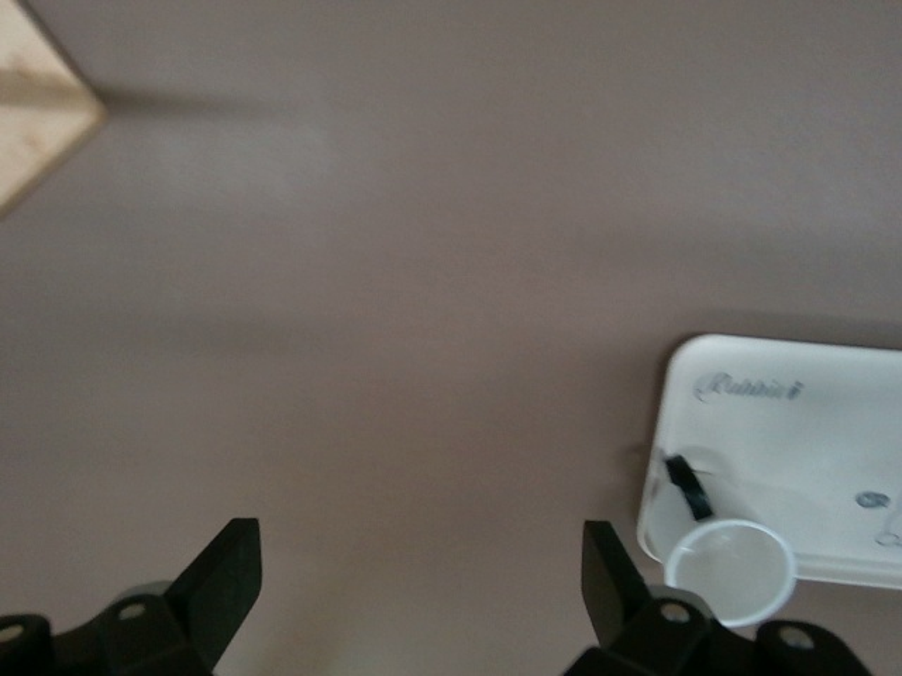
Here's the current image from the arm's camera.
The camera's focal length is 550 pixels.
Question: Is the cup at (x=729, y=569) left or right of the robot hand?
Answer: I'd say right.

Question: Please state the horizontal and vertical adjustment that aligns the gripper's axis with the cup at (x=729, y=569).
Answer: The gripper should go 24.6 cm right and 15.9 cm down.

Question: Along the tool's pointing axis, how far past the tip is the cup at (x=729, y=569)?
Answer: It's 29.1 cm.

